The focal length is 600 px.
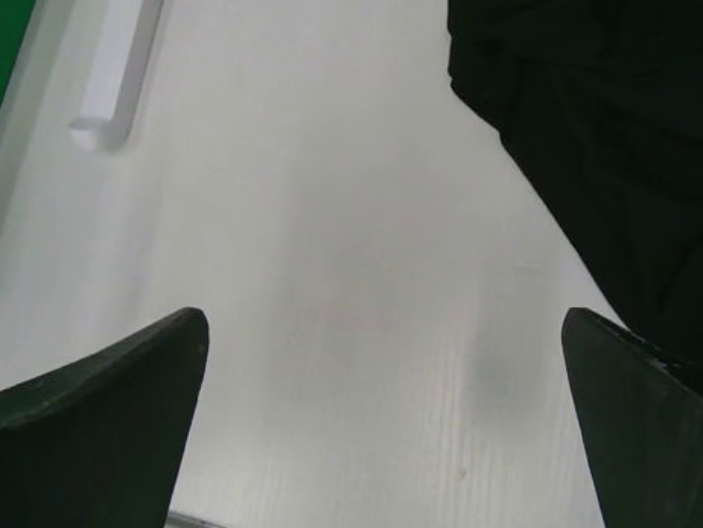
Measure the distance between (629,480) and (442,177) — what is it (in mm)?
260

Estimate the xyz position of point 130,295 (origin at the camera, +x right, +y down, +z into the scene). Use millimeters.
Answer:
(-149, 21, 415)

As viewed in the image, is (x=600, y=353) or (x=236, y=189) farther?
(x=236, y=189)

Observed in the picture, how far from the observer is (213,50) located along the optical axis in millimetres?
425

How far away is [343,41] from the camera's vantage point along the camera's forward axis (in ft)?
1.28

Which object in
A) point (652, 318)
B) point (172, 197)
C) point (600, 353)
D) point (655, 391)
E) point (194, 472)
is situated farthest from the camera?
point (172, 197)

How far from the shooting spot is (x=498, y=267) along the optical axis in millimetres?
330

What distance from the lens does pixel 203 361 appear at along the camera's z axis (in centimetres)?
15.1

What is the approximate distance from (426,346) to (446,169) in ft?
0.34

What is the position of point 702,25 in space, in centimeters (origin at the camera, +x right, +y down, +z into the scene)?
(17.9, -12.2, 28.4)

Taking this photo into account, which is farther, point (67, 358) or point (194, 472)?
point (67, 358)

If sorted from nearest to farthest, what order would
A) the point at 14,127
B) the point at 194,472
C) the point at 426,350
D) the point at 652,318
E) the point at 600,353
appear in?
the point at 600,353
the point at 652,318
the point at 426,350
the point at 194,472
the point at 14,127

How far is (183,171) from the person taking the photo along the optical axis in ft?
1.36

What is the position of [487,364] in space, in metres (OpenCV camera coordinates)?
(0.075, 0.055, 0.324)

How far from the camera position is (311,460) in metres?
0.35

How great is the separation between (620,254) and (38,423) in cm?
28.3

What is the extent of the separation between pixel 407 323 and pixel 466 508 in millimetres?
104

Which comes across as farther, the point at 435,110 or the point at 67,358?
the point at 67,358

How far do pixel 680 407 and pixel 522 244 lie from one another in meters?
0.25

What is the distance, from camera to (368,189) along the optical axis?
14.38 inches

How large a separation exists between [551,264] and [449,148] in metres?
0.09

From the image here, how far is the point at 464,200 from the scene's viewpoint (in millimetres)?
343

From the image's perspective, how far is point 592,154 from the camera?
0.986 feet
